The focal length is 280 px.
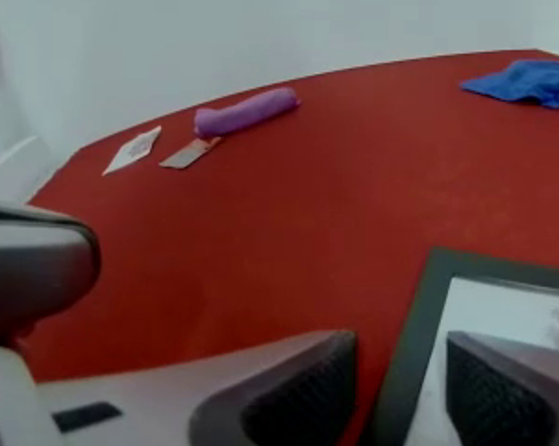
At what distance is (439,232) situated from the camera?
0.15m

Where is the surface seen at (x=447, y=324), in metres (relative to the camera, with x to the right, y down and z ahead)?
(0.067, 0.046, 0.101)

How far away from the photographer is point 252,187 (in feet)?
0.86

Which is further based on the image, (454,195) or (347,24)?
(347,24)

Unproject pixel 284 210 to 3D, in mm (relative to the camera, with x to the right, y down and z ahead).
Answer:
(3, -10, 222)

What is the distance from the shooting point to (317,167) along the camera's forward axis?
255mm

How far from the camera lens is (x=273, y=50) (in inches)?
21.19

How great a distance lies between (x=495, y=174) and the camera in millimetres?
166

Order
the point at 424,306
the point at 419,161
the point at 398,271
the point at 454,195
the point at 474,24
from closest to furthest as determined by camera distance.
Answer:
the point at 424,306 → the point at 398,271 → the point at 454,195 → the point at 419,161 → the point at 474,24

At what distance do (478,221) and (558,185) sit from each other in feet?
0.26

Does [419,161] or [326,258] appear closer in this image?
[326,258]

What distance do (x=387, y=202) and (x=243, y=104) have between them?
287 millimetres

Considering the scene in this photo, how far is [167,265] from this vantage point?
0.22 metres

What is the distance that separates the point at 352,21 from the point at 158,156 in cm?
44.7

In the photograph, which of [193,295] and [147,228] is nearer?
[193,295]

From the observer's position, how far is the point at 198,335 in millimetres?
162

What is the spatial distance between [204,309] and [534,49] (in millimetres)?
868

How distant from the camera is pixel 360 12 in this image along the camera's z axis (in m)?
0.47

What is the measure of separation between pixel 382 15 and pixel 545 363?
64.5cm

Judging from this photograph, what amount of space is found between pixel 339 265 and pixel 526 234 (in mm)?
116

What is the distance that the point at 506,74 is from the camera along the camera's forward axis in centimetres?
29.3

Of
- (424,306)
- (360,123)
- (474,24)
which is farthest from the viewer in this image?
(474,24)

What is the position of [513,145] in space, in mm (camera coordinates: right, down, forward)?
(204, -70, 183)
